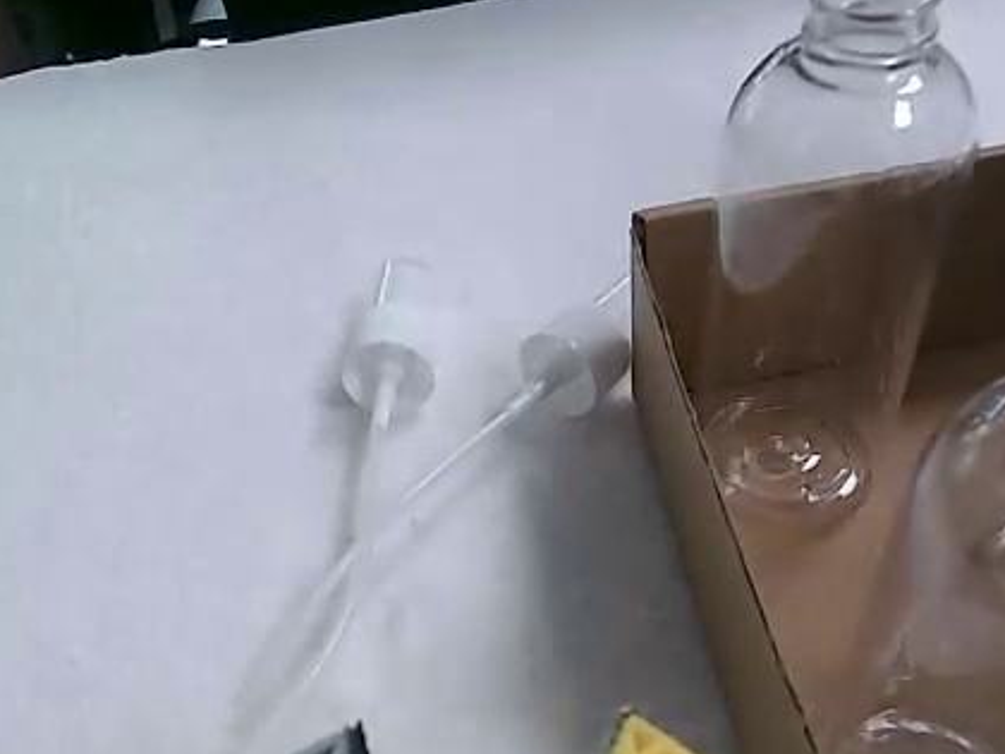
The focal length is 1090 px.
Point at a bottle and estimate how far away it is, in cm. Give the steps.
Location: (829, 257)
Edge pixels: (716, 205), (934, 271)
Size in pixels = √((934 - 716)² + (271 - 205)²) = 228 px
Real size ≈ 4.0 cm
Distance from the camera = focal length · real size / size in pixels = 1090 · 4.0 / 228 = 19.1 cm
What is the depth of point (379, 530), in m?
0.240
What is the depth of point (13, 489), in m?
0.255
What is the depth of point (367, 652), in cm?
22.3
